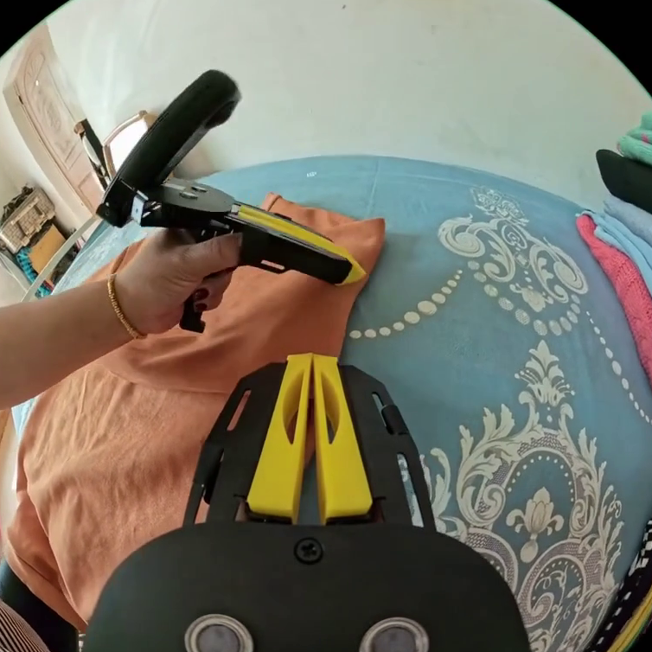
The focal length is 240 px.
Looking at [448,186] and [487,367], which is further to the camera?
[448,186]

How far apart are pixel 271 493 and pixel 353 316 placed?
254 millimetres

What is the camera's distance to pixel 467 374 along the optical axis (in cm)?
22.7

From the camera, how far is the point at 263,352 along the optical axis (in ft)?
0.83

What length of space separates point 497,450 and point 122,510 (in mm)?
430

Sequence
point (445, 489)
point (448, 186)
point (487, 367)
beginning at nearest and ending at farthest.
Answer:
point (445, 489), point (487, 367), point (448, 186)

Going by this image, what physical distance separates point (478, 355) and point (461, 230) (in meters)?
0.25

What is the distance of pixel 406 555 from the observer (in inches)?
1.44

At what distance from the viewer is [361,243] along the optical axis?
335 millimetres

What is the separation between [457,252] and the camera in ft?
1.12

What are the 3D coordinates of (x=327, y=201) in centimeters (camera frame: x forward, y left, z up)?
(48.6, -0.5, 26.6)

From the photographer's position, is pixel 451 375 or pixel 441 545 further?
pixel 451 375

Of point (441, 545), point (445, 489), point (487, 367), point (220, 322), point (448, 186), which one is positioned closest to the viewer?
point (441, 545)

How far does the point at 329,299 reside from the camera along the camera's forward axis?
0.928ft

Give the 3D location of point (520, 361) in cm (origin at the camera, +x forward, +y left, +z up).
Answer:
(22.5, -22.4, -3.1)

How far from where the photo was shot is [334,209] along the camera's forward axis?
0.46 m

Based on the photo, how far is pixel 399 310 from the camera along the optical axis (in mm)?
292

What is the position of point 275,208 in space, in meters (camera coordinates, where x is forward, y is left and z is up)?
(0.444, 0.095, 0.231)

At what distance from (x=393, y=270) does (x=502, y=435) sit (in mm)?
248

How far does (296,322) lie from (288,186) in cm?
46.9

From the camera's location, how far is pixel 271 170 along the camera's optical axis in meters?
0.68

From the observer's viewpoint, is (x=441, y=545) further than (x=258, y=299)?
No

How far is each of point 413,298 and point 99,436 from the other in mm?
495
